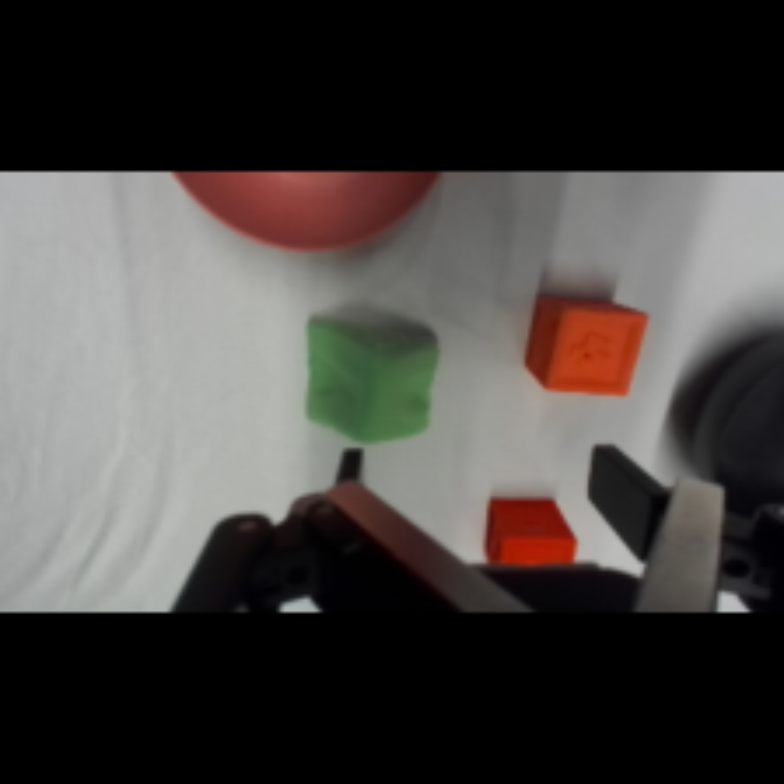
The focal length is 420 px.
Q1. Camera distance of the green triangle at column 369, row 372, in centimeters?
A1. around 27.9 centimeters

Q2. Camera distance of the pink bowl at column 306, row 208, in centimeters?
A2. around 27.6 centimeters

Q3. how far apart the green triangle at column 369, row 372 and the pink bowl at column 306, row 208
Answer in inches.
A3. around 4.5 inches

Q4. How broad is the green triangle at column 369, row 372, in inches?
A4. around 3.6 inches

